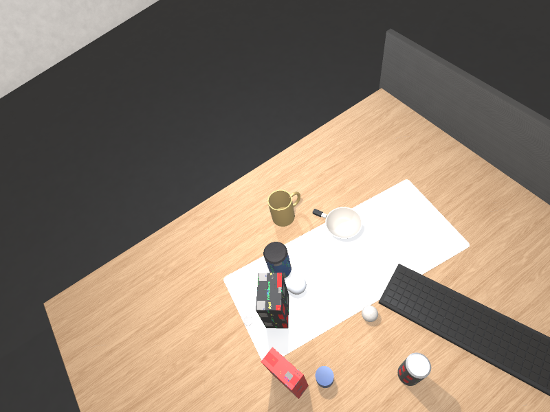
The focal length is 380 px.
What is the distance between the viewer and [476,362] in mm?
925

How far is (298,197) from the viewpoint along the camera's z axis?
3.889 feet

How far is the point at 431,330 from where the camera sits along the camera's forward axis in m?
0.97

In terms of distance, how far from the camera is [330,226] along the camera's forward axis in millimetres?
1162

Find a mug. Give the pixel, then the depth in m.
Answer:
(280, 202), 1.210 m

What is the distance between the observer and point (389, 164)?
1.27 m

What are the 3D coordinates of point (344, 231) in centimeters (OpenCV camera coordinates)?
(21.4, 7.7, 115.6)

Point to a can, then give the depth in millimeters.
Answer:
(414, 369), 816 millimeters

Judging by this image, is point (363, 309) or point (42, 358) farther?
point (42, 358)

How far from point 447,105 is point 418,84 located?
0.13 metres

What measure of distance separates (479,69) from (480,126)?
4.969 feet

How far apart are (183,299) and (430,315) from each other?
0.69 m

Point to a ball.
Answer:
[370,313]

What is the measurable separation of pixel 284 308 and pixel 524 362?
58.3 cm

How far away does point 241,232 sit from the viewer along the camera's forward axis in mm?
1207

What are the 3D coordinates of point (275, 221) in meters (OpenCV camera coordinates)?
(0.001, 0.049, 1.187)

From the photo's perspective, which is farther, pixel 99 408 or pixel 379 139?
pixel 379 139

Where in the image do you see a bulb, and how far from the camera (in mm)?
(295, 284), 1035 mm

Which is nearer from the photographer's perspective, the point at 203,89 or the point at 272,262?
the point at 272,262

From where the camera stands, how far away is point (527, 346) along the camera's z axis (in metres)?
0.92

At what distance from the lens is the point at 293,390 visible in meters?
0.80
